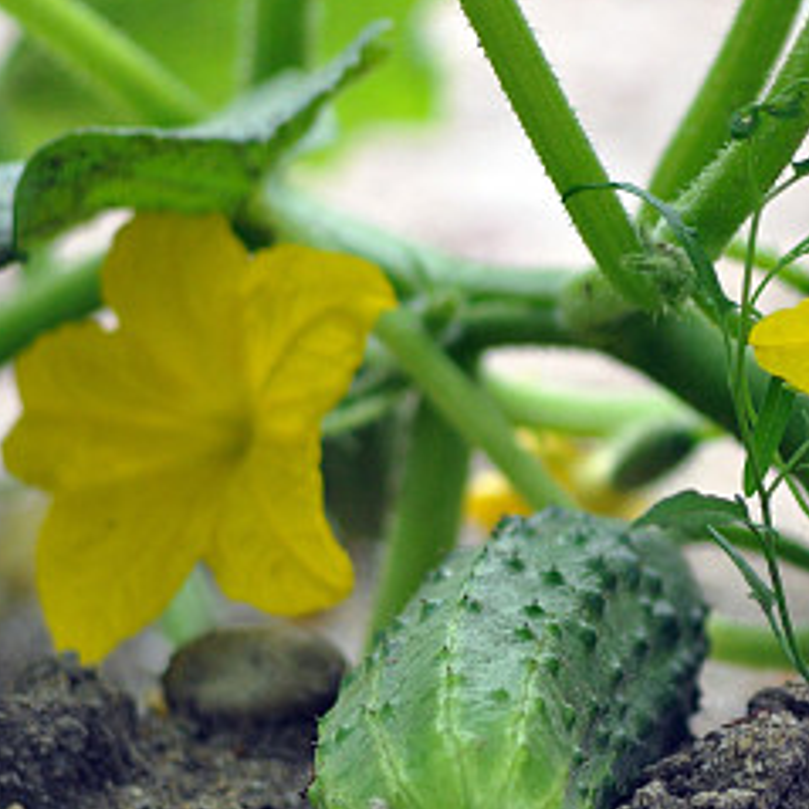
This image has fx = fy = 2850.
[INFO] estimated depth of the small stone at (255, 675): 42.0 centimeters
[INFO] line length the spot at pixel (654, 343) to the small stone at (255, 675): 7.6 centimeters
[INFO] estimated depth of the yellow flower at (191, 428): 42.5 centimeters
[INFO] the green cucumber at (506, 719) to the yellow flower at (191, 428) dist: 10.7 centimeters
[INFO] the green cucumber at (506, 719) distance to camera: 33.9 centimeters
[INFO] spatial distance the spot at pixel (1, 719) to the dirt clod at (8, 746): 0.4 centimeters
[INFO] the dirt clod at (8, 746) z distance from camera: 38.9 centimeters
